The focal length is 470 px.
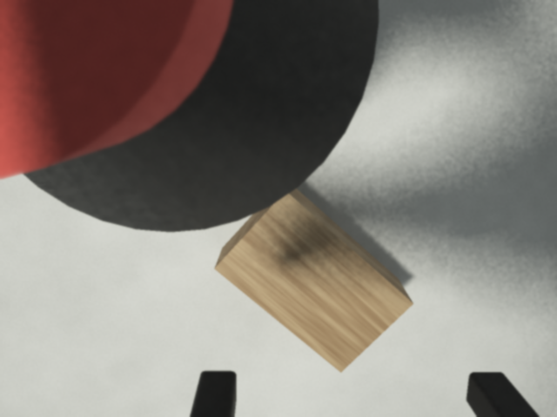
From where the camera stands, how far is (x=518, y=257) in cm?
19.6

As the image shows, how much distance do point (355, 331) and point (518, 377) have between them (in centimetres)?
8.8

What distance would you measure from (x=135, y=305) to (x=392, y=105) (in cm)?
13.4

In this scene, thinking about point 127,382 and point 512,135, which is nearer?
point 512,135

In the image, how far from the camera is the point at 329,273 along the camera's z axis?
17.3cm

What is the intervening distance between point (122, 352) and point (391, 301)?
118 mm

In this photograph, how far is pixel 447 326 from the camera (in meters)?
0.204

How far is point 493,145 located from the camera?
0.185 m

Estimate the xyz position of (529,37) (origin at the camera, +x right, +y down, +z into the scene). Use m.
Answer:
(0.093, -0.063, 0.175)

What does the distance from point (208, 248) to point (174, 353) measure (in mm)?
51

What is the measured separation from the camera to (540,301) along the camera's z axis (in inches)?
7.89

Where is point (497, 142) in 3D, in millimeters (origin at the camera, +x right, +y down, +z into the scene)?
(85, -26, 184)

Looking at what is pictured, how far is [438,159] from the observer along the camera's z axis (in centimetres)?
18.6

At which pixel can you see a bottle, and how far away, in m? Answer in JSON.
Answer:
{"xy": [141, 75], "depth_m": 0.025}

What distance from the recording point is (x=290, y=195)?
0.166 meters

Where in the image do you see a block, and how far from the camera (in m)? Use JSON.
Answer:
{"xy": [313, 279], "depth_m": 0.173}

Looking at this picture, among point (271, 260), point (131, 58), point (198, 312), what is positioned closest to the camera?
point (131, 58)

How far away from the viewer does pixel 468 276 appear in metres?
0.198

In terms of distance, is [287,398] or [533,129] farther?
[287,398]
